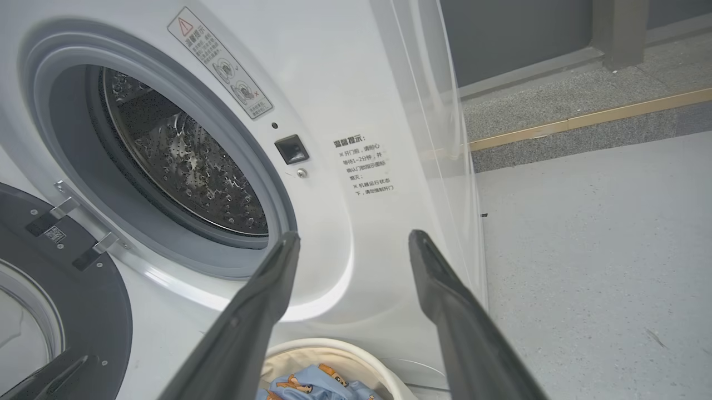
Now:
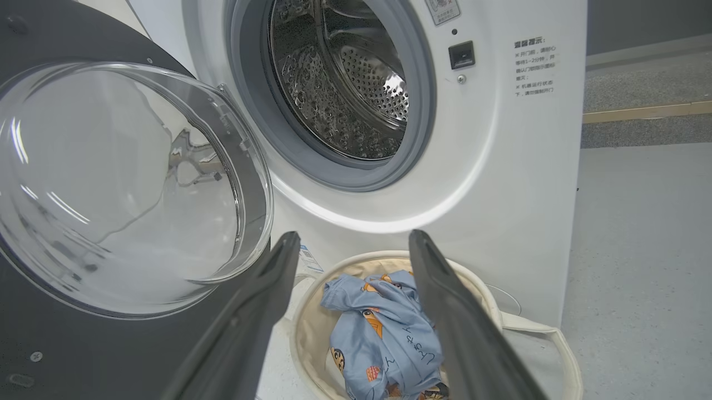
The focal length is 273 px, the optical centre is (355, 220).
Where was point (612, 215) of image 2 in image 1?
[521, 238]
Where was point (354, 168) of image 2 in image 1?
[243, 247]
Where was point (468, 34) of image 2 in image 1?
[289, 128]
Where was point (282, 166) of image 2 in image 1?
[158, 259]
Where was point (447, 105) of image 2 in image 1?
[299, 197]
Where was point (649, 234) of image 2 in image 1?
[557, 252]
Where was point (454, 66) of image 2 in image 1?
[289, 161]
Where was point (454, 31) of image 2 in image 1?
[274, 125]
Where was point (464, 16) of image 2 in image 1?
[278, 109]
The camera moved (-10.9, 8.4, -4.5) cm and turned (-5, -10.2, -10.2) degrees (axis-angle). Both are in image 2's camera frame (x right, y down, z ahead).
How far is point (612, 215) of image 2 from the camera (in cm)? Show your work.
In image 1: (521, 238)
Lens distortion: too large to triangulate
Estimated depth ~ 65.9 cm
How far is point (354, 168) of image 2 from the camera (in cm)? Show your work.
In image 1: (243, 247)
Lens distortion: small
With the camera's turn undone = (243, 247) rotated by (5, 10.2, 10.2) degrees = (296, 207)
Shift in x = 296 - 354 = -58 px
Pixels from centre = 296 - 355 = -59 px
Depth = (focal length * move right - pixels from centre * move ahead) / shift = (273 * (-10.9) - (-59) * (-4.5)) / (-58) = (-2975.7 - 265.5) / (-58) = -3241.2 / (-58) = 55.9 cm
